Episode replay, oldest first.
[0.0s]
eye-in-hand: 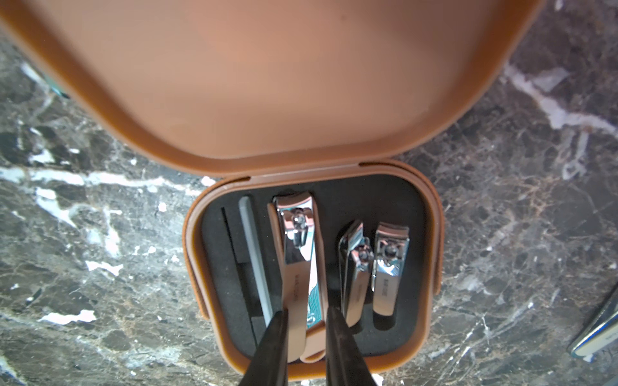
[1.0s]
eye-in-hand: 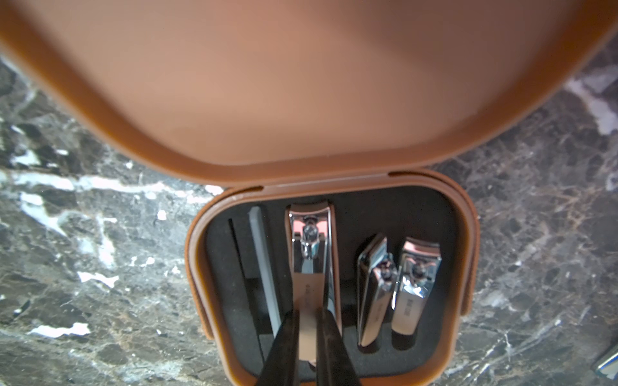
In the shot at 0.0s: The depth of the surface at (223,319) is 11.0 centimetres.
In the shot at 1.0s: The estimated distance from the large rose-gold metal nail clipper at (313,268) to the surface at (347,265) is 1.6 centimetres.
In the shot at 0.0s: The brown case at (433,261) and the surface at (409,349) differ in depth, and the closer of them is the brown case at (433,261).
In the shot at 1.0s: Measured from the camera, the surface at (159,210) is 9.5 centimetres away.
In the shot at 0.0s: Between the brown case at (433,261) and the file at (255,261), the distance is 7.9 centimetres.
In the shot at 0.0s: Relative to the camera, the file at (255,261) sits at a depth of 9.6 centimetres.
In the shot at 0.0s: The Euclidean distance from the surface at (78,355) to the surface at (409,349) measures 20.3 centimetres.
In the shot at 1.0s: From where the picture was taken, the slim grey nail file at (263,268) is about 8.6 centimetres away.
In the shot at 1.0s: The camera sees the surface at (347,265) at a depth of 9.0 centimetres.
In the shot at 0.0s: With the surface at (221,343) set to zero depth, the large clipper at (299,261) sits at -2.1 centimetres.
